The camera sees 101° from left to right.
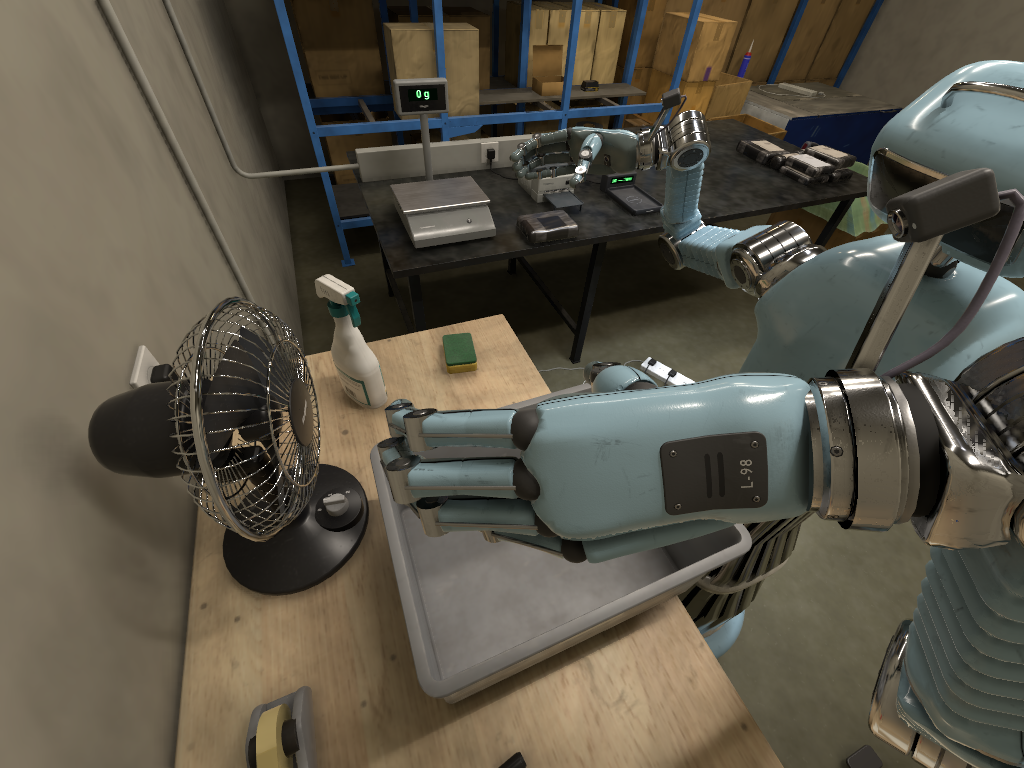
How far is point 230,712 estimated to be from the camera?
507 millimetres

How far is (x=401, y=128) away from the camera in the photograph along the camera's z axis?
235.3cm

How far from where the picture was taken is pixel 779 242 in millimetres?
647

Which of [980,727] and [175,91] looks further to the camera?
[175,91]

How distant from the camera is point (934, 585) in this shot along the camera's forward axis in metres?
0.220

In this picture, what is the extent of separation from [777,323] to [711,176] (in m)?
1.815

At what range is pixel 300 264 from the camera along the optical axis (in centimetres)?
275.7

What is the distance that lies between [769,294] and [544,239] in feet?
3.351

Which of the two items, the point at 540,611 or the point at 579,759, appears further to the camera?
the point at 540,611

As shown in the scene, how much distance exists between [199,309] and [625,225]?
1.433 meters

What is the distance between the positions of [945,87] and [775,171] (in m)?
2.142

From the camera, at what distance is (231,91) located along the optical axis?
6.949 ft

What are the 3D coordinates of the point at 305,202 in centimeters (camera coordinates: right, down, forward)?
(-164.0, -144.1, 335.3)

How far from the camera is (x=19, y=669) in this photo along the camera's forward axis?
0.337 meters

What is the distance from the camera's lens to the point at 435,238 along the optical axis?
57.34 inches

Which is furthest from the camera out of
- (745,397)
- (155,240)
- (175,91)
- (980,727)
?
(175,91)

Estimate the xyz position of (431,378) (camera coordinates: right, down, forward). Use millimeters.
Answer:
(-171, -12, 895)

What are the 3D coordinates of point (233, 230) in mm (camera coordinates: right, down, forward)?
(-927, -511, 1405)

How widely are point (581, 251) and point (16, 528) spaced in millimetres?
3031

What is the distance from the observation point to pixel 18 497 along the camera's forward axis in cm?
37.6

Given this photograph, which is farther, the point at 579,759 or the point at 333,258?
the point at 333,258

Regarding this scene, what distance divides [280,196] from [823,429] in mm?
3637

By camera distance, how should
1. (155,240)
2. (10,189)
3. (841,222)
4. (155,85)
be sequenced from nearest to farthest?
1. (10,189)
2. (155,240)
3. (155,85)
4. (841,222)
